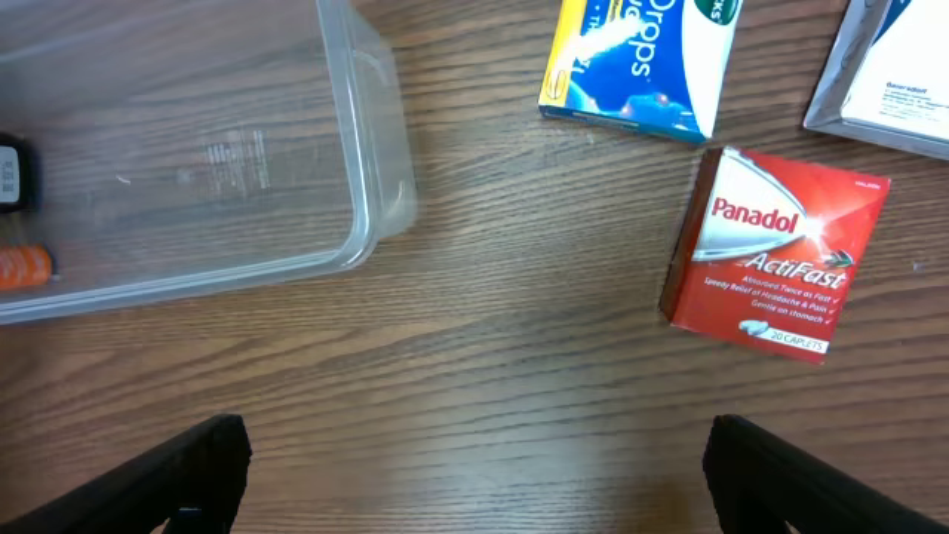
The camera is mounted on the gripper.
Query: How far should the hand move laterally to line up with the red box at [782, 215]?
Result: Right: 13.9cm
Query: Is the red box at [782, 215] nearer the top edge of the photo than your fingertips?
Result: Yes
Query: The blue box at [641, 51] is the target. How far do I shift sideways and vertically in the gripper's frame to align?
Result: Right: 7.6cm and up: 6.9cm
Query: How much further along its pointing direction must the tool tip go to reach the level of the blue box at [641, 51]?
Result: 16.6cm
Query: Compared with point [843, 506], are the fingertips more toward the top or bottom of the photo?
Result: Top
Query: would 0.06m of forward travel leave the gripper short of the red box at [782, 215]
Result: Yes
